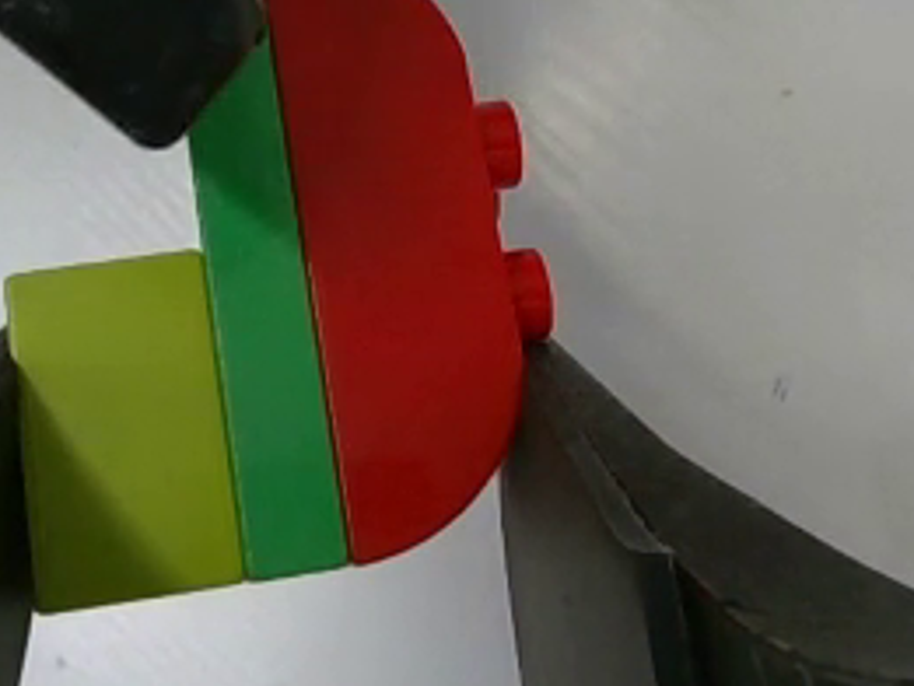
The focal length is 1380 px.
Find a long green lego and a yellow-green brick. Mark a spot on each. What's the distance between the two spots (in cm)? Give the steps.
Long green lego: pixel (239, 159), depth ≈ 13.3 cm
Yellow-green brick: pixel (124, 439), depth ≈ 12.7 cm
Offset across the image ≈ 2.8 cm
Depth offset = 13.3 − 12.7 = 0.6 cm
Total distance = √(offset across the image² + depth offset²) = √(2.8² + 0.6²) = 2.9 cm
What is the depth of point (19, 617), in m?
0.132
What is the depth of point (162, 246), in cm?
27.8
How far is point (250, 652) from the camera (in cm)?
26.8
